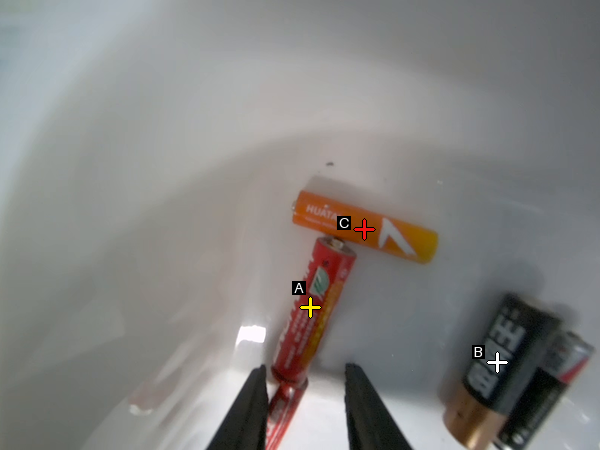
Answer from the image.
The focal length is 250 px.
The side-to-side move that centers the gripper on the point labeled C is 2.1cm right.
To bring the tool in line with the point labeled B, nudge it right.
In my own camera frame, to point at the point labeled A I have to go up.
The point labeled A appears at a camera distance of 8.5cm.
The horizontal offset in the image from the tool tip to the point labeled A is 0.3cm right.
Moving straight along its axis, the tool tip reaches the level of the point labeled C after 1.1cm.
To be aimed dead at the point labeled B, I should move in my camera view up.
